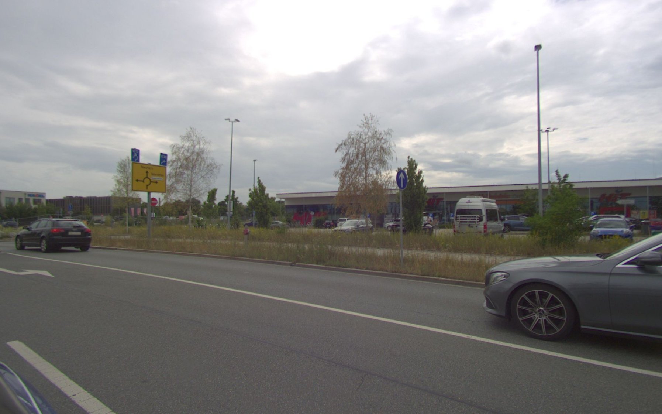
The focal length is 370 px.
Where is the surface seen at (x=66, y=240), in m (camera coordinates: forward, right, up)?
(14.63, -10.73, -1.33)

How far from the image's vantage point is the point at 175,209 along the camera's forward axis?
28669 mm

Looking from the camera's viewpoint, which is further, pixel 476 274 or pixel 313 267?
pixel 313 267

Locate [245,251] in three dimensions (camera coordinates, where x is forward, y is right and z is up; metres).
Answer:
(12.87, -3.02, -1.51)

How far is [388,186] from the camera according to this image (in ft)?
58.8

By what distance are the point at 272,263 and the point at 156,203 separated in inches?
735

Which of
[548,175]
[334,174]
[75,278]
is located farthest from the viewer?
[548,175]

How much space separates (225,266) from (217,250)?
8.21 feet

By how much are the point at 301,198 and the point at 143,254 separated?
183ft

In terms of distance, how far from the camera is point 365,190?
17.9 m

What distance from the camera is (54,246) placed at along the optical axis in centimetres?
1461

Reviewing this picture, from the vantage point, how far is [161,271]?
9.92 meters

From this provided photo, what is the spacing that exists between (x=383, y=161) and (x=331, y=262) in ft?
31.4

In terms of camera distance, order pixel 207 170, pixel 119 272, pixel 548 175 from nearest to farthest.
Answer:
pixel 119 272
pixel 207 170
pixel 548 175

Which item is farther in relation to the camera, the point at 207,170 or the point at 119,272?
the point at 207,170

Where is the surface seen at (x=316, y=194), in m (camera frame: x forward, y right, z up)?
(68.41, -2.63, 2.29)

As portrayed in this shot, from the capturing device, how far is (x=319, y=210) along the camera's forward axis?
73.0 m

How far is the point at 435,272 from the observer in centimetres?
926

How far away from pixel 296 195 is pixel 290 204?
20.2ft

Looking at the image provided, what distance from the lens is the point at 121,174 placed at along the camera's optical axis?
31.9 meters

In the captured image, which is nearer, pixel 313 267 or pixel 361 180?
pixel 313 267

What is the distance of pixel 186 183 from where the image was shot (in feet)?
92.5

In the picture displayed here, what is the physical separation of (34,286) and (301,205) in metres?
67.3
